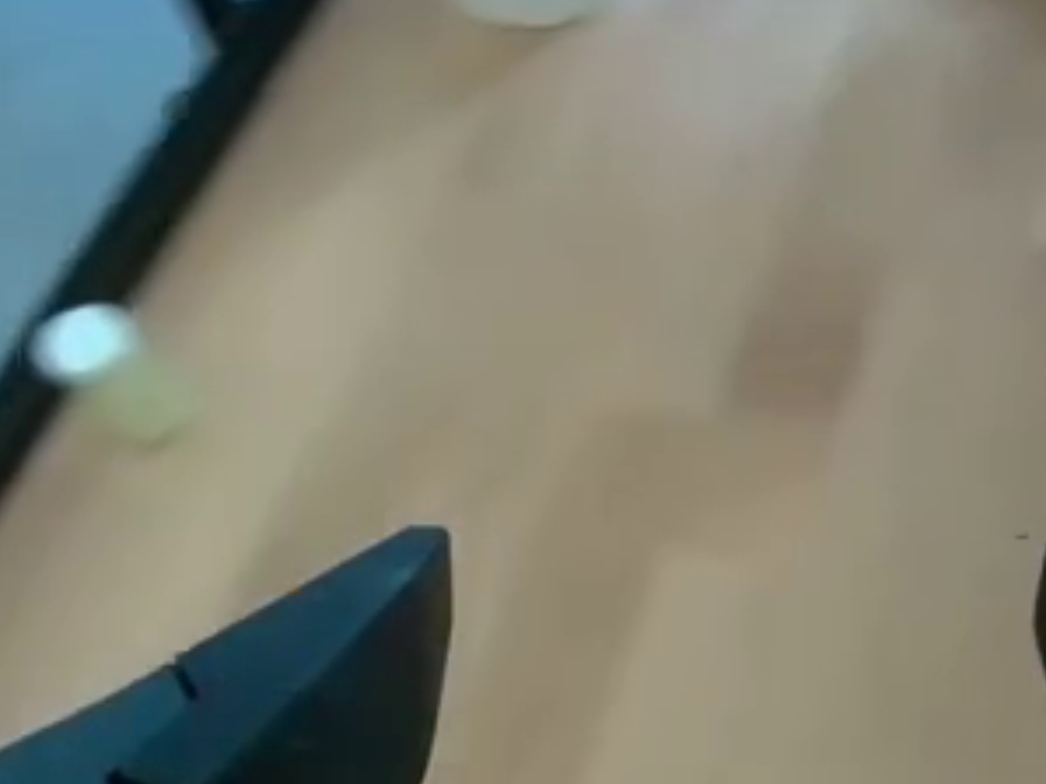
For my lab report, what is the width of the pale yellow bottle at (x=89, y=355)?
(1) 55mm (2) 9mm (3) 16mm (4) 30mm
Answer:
4
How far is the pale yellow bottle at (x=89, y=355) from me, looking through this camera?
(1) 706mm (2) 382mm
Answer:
2
